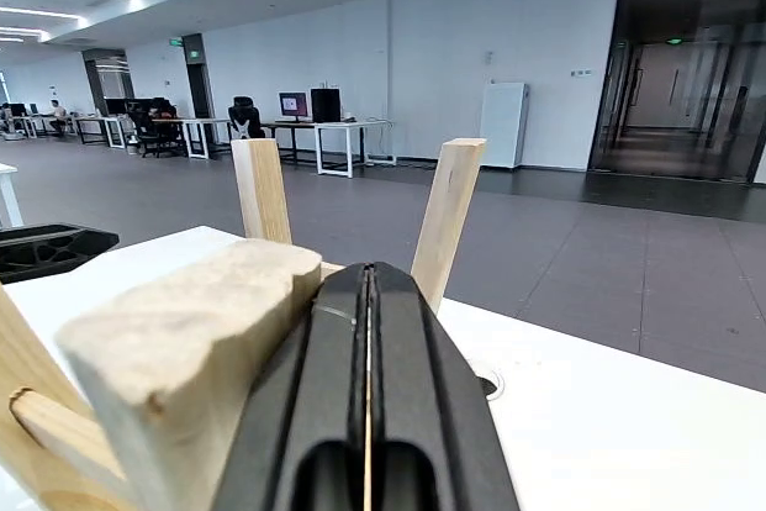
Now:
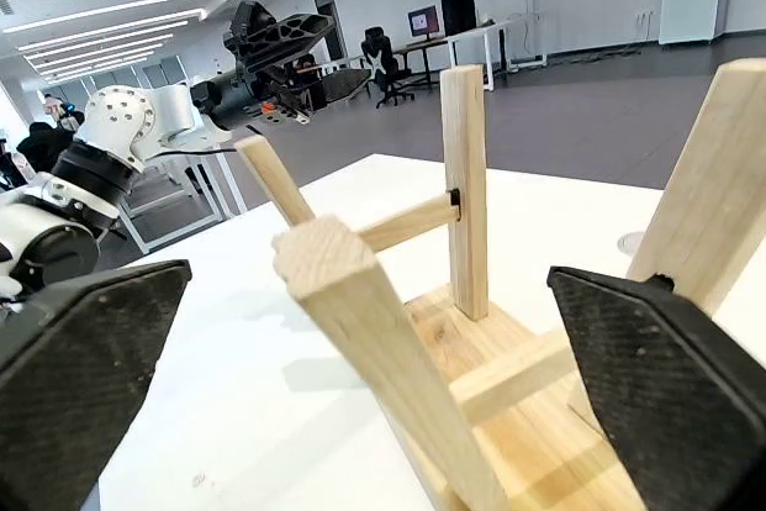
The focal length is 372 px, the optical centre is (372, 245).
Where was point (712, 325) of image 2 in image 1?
on the gripper
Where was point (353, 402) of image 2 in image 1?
out of view
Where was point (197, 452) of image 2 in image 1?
out of view
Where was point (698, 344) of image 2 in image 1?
on the gripper
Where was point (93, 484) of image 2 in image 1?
on the gripper
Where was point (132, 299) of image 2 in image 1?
on the gripper
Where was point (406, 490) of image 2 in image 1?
out of view
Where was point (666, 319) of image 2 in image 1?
on the gripper
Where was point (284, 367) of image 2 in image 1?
out of view
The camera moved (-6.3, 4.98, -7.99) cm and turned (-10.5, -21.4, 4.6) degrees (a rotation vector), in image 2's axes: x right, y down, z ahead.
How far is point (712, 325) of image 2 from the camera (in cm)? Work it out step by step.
In image 1: it moves with the camera, so can't triangulate
Estimated depth ≈ 6.5 cm
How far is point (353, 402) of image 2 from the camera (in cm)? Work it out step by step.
In image 1: out of view, so can't triangulate
Estimated depth ≈ 29.9 cm
